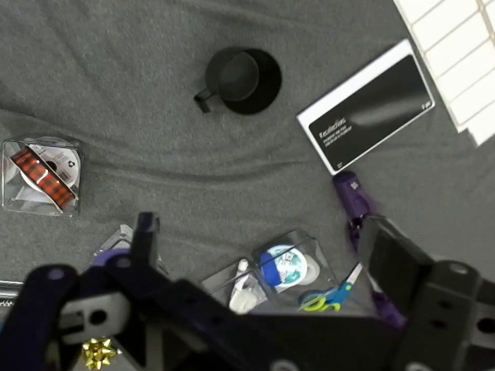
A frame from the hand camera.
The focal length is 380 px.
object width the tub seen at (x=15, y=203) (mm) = 116
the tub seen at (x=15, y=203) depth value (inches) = 23.0
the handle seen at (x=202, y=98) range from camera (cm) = 53.8
